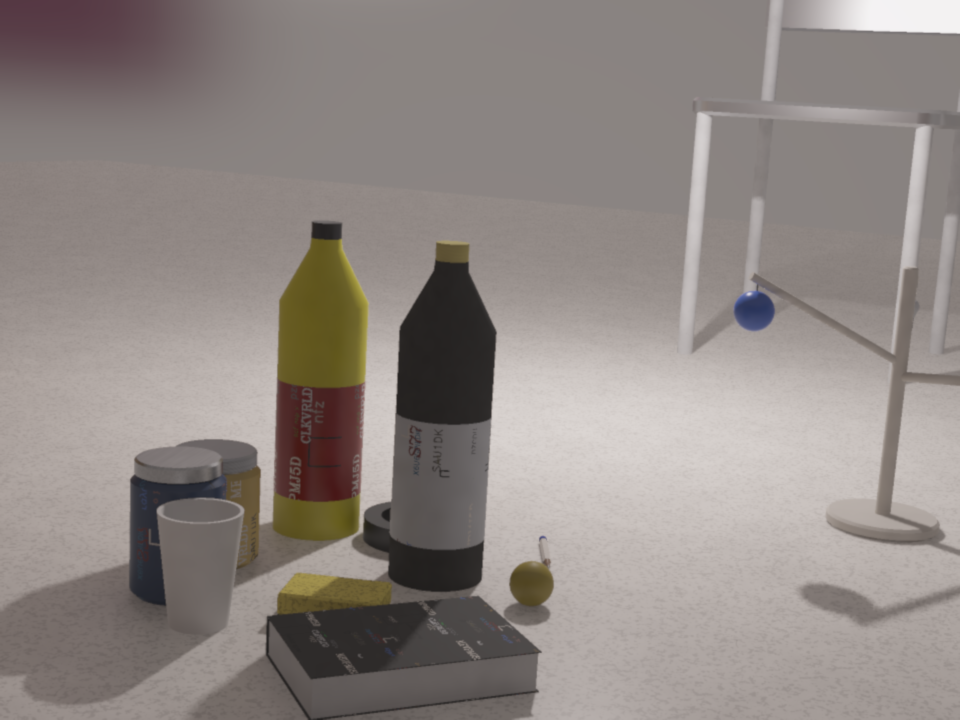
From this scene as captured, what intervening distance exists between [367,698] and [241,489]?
0.322m

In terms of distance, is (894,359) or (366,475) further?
(366,475)

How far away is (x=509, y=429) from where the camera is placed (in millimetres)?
1887

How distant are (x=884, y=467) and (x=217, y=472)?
74.4 centimetres

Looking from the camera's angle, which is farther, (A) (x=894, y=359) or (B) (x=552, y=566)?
(A) (x=894, y=359)

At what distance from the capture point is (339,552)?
53.09 inches

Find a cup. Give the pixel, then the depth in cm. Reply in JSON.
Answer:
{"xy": [199, 561], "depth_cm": 111.1}

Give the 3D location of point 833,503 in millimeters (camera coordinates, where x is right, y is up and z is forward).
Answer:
(397, -161, 1567)

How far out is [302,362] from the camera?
4.422 feet

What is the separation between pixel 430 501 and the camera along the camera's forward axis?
4.073 feet

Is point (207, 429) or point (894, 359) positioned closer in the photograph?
point (894, 359)

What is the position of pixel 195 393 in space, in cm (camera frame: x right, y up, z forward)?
(-40.7, -4.8, 199.4)

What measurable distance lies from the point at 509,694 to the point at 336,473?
0.389 meters

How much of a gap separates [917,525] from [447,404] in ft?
1.926

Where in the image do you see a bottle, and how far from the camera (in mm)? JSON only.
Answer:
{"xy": [320, 394], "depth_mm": 1351}

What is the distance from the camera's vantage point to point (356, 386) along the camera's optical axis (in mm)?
1370

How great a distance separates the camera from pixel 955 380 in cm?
145.3

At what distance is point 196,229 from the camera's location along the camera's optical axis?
13.673 ft

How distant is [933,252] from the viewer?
4794 mm
